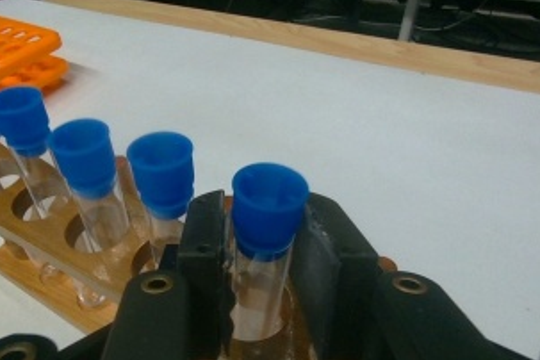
If this photo were flipped top-to-bottom, on which side would the blue cap located at (161, 150) appear, left or right? Format: JSON
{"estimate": "left"}
If the picture were gradually cropped from its right side, which of the test tube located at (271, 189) or the blue cap located at (161, 150) would survive longer? Format: JSON
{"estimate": "the blue cap"}
